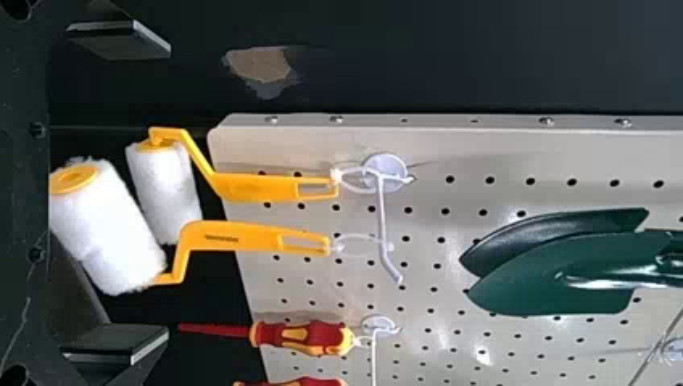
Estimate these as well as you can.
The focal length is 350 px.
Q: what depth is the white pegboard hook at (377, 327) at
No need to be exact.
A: About 14 in
